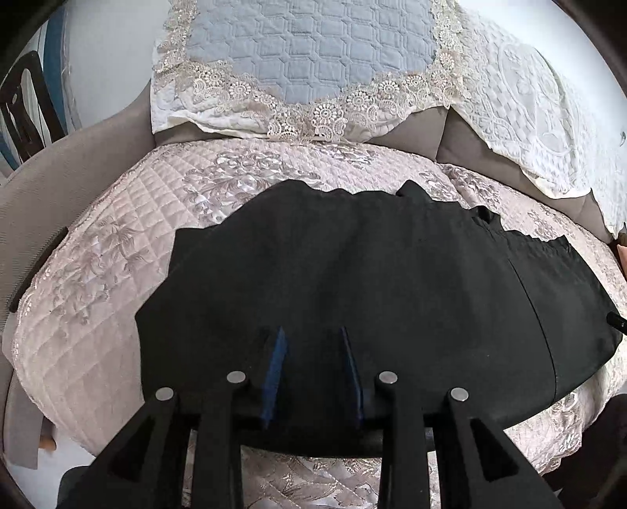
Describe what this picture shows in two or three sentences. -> A piece of black cloth that looks like a garment is spread out on a sofa with a pale pink quilted cover. Light blue and white covers with lacy edges hang over the sofa's back. Black gripper parts reach in from the bottom of the picture.
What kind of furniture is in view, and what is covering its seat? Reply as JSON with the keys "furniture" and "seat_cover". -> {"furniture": "sofa", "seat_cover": "pale pink quilted cover with a floral pattern"}
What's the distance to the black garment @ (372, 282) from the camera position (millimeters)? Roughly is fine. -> 160 mm.
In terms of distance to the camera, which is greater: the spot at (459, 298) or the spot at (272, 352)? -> The spot at (459, 298).
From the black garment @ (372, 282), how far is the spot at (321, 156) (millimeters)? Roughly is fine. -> 299 mm.
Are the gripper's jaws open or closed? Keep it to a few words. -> They are open.
